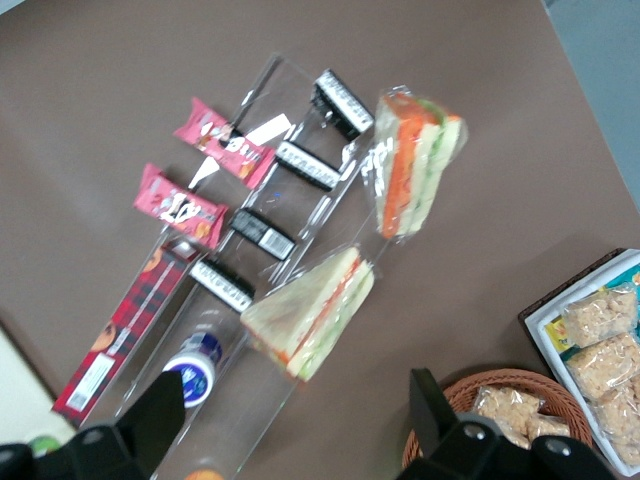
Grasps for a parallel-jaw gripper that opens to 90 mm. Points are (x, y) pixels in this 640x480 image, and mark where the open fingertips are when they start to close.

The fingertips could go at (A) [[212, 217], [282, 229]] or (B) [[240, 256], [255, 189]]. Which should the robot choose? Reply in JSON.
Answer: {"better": "B", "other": "finger_hits_object"}

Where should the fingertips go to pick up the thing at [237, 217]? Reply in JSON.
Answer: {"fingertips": [[251, 251], [277, 214]]}

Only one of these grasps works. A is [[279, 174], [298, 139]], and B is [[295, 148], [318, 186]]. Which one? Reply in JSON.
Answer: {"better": "A", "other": "too_narrow"}

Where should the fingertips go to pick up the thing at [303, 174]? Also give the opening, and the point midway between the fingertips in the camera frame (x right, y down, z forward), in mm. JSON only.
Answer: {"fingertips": [[295, 186], [318, 148]], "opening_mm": 50, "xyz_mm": [-20, -83, 441]}

